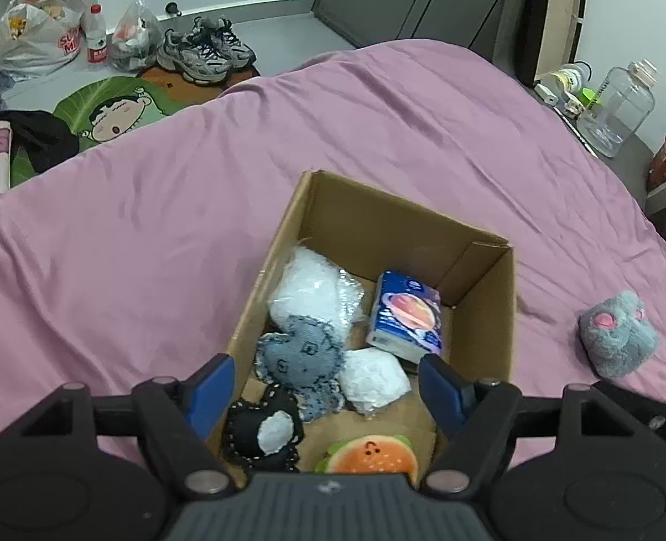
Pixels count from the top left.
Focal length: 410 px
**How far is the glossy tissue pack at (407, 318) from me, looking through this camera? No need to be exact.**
Approximately 11 inches.

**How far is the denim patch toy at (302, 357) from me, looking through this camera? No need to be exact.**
I'd estimate 10 inches.

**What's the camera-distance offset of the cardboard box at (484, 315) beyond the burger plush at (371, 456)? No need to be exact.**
By about 2 inches.

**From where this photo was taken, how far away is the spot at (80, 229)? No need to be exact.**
Maybe 11 inches.

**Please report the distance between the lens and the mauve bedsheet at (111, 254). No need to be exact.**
Somewhere near 11 inches.

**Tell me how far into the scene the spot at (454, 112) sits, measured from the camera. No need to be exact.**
20 inches from the camera.

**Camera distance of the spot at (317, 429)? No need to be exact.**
The camera is 10 inches from the spot at (317, 429).

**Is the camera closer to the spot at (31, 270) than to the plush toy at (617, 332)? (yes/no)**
yes

